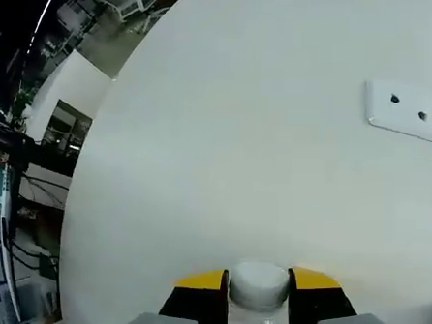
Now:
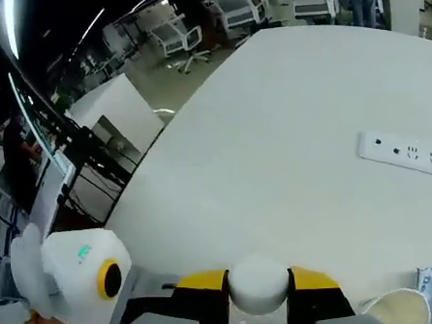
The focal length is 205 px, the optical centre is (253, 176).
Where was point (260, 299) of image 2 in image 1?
moved
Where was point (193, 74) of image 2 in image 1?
hidden
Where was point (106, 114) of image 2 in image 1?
[62, 98]
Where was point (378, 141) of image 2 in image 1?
[394, 98]
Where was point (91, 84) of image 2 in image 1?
[51, 69]
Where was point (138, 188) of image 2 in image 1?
[77, 192]
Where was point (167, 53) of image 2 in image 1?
[123, 18]
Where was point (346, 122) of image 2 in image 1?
[339, 65]
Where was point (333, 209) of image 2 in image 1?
[331, 220]
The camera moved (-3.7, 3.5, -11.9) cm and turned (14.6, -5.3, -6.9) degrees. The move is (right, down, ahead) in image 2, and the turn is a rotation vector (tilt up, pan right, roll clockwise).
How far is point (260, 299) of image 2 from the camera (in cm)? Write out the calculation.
Same point in image 1: it moved, so can't triangulate
Estimated depth ≈ 8.8 cm
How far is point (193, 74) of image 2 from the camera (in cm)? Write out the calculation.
Same point in image 1: hidden, so can't triangulate
Estimated depth ≈ 244.2 cm
